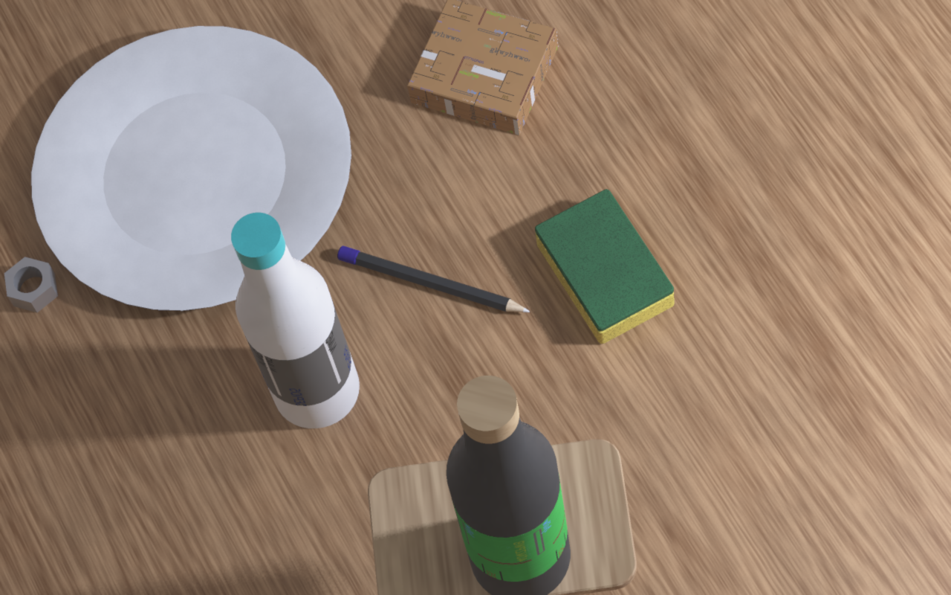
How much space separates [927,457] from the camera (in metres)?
1.451

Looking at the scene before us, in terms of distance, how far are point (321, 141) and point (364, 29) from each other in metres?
0.106

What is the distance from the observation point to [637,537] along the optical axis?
144.6cm

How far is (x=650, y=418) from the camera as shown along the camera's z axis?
1.481 meters

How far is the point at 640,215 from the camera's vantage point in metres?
1.548

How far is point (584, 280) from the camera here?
1500mm

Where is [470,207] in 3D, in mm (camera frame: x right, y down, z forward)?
(-3, -64, 1563)

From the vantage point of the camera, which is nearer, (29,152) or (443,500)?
(443,500)

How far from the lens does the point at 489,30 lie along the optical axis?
1595mm

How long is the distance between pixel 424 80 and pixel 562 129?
0.105 m

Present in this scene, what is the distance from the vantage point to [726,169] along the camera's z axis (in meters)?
1.557

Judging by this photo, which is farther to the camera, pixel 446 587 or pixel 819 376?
pixel 819 376

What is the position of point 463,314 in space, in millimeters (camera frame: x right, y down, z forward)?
(-9, 12, 1527)

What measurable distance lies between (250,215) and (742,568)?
0.399 meters

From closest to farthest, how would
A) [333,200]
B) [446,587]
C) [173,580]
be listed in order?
[446,587] → [173,580] → [333,200]

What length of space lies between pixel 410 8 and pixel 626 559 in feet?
1.717

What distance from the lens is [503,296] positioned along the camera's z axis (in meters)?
1.524
